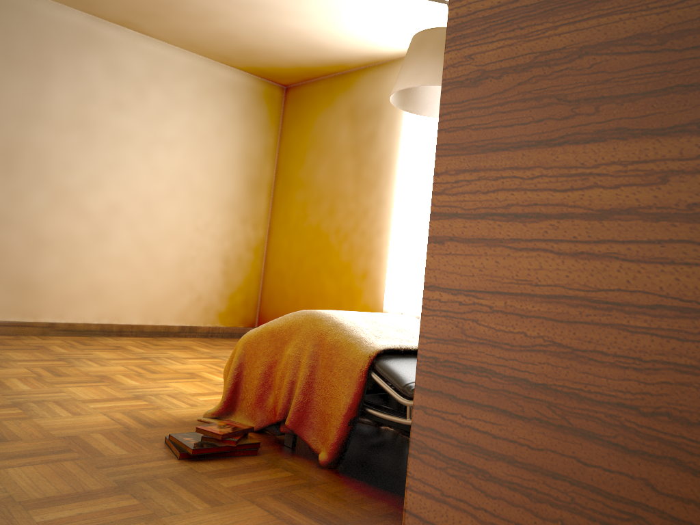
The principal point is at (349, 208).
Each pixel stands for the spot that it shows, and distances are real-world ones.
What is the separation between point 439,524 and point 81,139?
495 cm

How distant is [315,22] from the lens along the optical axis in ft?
14.5

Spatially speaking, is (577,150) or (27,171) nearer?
(577,150)

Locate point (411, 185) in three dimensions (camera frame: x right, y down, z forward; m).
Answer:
(0.46, -0.17, 4.50)

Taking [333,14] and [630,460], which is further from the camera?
[333,14]

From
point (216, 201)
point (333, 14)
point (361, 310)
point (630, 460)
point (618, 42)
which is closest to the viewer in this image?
point (630, 460)

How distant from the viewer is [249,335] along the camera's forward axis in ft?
8.34

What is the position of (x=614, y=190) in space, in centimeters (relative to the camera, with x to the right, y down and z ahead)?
(9, -1, 20)

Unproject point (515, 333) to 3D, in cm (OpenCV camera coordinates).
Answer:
(6, 4, 21)

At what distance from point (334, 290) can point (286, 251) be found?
0.78m

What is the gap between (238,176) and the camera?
5.63 meters

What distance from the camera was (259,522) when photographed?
1.55m

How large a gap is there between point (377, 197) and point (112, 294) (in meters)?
2.25

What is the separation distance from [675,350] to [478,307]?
7cm

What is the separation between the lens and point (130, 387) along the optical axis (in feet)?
9.79

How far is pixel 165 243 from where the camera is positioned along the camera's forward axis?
201 inches

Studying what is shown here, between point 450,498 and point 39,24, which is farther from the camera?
point 39,24

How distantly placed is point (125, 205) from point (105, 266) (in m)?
0.51

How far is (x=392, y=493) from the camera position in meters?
1.87

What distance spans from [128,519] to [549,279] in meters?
1.60

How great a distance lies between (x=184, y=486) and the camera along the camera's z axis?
1.74 m

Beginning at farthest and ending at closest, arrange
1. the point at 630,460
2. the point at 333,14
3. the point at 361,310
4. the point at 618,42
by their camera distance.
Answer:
the point at 361,310
the point at 333,14
the point at 618,42
the point at 630,460

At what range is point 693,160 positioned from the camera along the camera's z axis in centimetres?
18
